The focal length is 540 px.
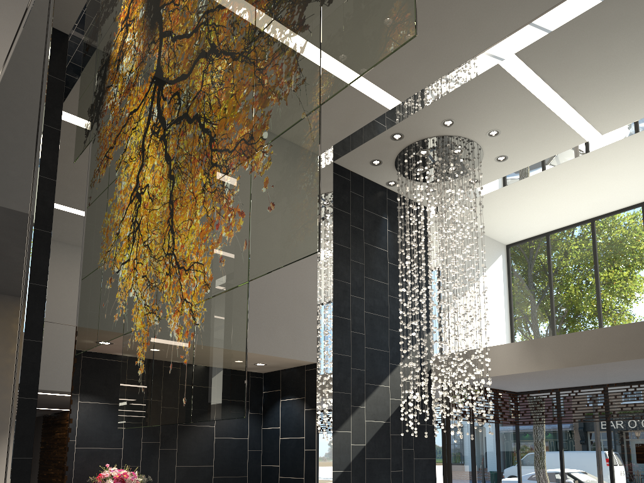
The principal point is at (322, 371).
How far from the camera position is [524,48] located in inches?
234

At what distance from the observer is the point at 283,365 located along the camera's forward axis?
25.7ft

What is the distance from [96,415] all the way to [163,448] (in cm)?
99

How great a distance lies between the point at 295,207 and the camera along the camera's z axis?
2.06 metres

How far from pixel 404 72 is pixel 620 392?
6475 mm

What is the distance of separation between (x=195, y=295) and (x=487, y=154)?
6845mm

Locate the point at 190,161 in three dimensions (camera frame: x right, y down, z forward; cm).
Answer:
(-68, -109, 281)

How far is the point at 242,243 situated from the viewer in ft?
7.62

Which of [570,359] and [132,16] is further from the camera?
[570,359]

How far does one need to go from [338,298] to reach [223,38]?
213 inches

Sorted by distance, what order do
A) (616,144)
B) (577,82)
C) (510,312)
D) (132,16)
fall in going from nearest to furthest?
(132,16) → (577,82) → (616,144) → (510,312)

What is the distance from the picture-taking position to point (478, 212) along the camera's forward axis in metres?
9.95

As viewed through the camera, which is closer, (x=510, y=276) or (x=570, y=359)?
(x=570, y=359)

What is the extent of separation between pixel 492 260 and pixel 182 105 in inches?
359

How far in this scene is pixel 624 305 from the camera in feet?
31.4

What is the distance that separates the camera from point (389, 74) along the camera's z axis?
20.9 ft

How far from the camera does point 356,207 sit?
8487 millimetres

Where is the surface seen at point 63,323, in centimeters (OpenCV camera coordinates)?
(-258, -48, 542)

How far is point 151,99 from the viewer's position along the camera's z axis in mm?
3317

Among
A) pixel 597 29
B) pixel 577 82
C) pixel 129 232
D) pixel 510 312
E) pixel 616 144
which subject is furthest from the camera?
pixel 510 312

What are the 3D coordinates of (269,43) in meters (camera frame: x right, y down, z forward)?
(-0.23, -1.41, 2.33)

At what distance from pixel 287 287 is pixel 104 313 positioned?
13.2ft

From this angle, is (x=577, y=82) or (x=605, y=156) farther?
(x=605, y=156)
